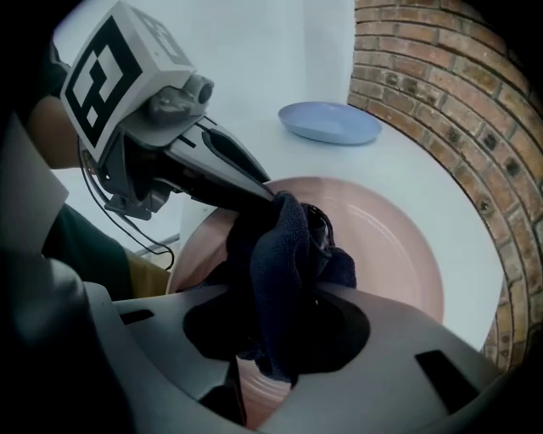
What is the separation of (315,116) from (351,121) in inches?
4.09

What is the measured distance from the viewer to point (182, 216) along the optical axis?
0.569 feet

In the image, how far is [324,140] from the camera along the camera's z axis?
0.714ft

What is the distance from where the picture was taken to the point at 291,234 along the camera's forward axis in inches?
3.34

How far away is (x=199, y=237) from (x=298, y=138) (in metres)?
0.262

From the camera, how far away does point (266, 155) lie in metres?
0.231

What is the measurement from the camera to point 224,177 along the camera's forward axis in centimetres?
8.3

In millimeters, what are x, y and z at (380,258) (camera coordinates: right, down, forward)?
(111, 46, 109)

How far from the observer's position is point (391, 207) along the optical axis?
0.107 meters

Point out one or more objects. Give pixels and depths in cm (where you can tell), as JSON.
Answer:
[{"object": "bunched dark blue cloth", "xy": [285, 263], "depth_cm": 7.6}, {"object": "pink plate", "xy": [394, 255]}]

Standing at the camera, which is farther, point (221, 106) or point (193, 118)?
point (221, 106)

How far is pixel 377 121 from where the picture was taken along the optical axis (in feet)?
0.742

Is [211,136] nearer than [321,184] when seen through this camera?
Yes

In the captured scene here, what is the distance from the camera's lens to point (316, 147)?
0.228 m

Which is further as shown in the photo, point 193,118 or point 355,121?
point 355,121

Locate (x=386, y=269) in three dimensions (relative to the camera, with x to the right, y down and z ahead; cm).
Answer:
(11.5, 5.7, 10.2)

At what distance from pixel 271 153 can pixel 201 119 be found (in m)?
0.158
